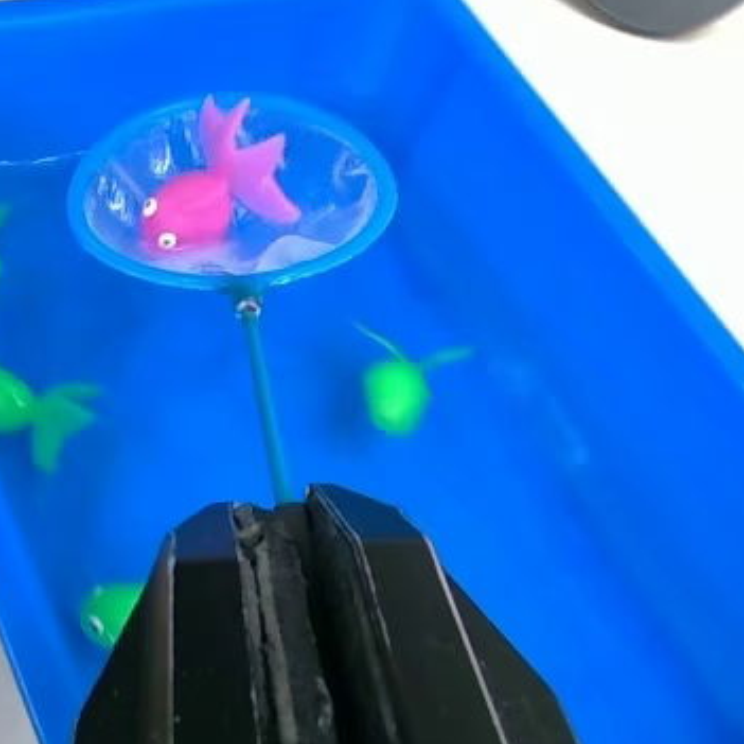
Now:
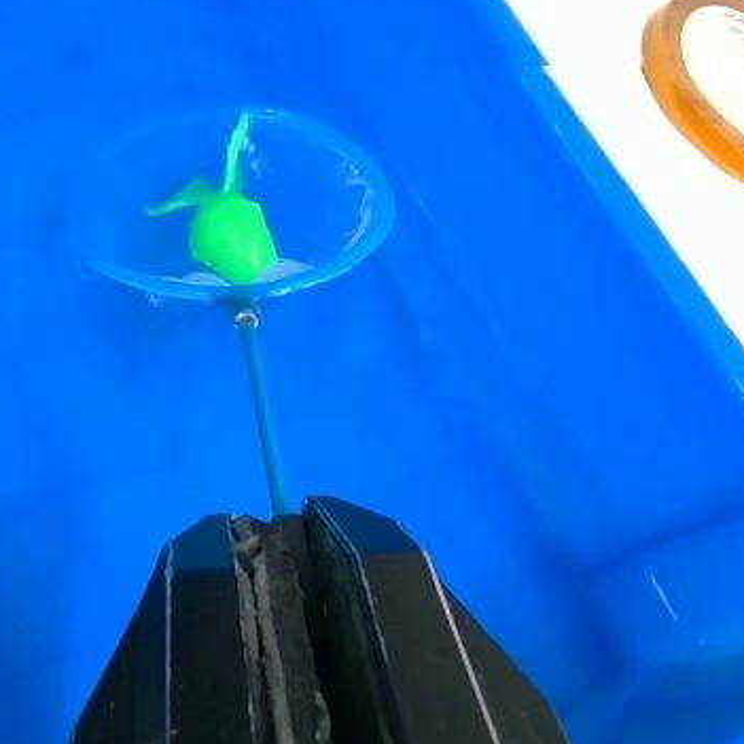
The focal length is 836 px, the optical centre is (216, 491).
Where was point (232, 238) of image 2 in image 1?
moved
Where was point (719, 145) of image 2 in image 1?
out of view
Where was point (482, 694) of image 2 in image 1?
on the gripper
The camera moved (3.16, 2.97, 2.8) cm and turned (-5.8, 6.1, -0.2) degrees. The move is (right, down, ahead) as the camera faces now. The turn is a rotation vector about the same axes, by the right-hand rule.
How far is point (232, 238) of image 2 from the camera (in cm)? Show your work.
In image 1: it moved, so can't triangulate
Depth: about 17.8 cm
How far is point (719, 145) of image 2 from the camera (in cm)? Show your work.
In image 1: out of view, so can't triangulate
Depth: about 33.5 cm
